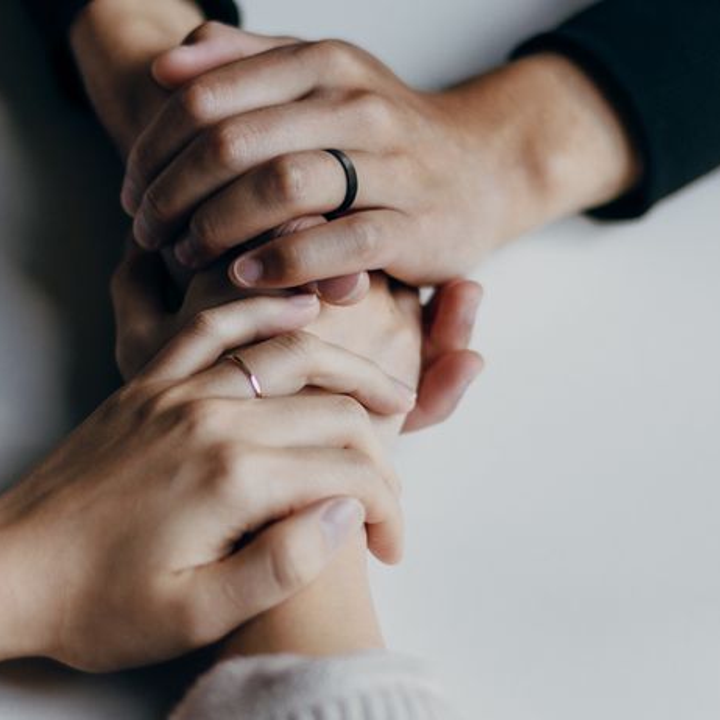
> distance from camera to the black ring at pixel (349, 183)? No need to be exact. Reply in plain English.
Looks like 24 inches.
